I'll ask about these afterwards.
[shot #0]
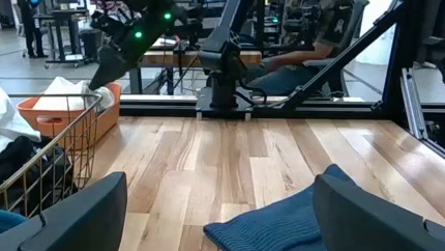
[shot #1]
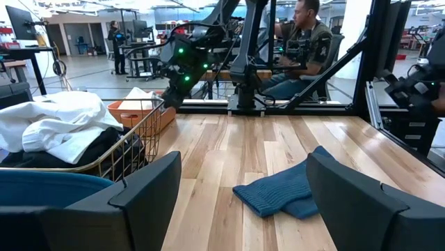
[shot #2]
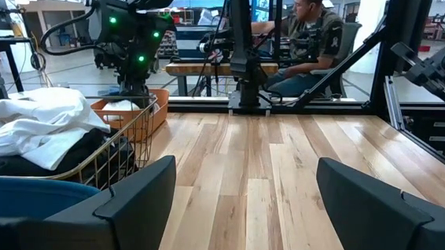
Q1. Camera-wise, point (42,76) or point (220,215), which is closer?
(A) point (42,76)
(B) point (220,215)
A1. B

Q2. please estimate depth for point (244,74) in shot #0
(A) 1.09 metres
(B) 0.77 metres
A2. B

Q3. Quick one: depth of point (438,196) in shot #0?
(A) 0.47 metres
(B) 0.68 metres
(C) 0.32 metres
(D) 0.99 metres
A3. A

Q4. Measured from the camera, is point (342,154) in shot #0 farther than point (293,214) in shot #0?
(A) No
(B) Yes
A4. B

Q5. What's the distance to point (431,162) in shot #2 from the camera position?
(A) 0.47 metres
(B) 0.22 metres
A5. A

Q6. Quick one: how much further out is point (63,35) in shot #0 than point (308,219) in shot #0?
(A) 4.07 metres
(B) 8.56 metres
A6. A

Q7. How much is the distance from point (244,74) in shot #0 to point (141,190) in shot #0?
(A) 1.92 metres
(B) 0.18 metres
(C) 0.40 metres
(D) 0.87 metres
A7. C

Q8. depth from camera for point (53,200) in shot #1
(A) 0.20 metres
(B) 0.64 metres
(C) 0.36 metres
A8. A

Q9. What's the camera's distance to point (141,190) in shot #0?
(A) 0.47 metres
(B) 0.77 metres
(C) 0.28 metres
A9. A

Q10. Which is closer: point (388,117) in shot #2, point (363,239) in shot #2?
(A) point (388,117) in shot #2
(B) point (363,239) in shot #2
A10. B

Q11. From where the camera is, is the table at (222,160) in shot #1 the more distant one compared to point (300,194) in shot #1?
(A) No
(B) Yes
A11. B

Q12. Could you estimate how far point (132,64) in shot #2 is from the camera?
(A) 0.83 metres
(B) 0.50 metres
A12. B

